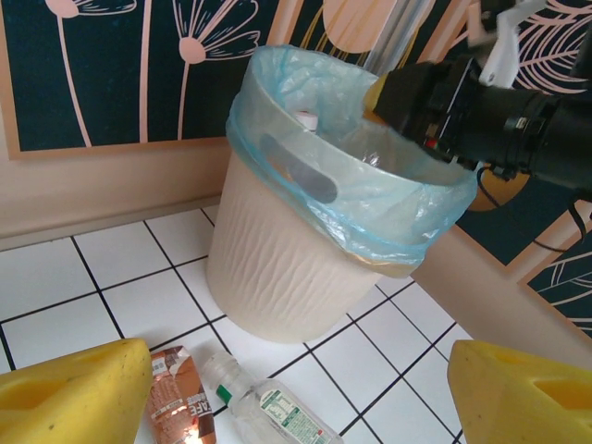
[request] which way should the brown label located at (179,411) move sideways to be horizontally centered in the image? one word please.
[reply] Right.
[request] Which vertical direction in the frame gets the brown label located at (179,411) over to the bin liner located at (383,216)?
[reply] Up.
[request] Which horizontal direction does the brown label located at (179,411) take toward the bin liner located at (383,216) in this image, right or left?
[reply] Right.
